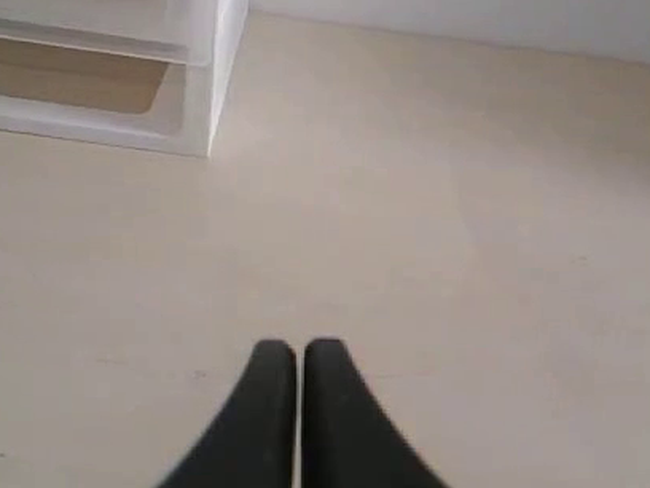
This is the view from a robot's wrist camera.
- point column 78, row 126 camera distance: 46.3 cm
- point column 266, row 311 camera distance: 37.7 cm
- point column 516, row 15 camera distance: 65.7 cm
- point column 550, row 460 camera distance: 33.4 cm
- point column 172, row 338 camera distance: 35.5 cm
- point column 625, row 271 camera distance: 44.6 cm
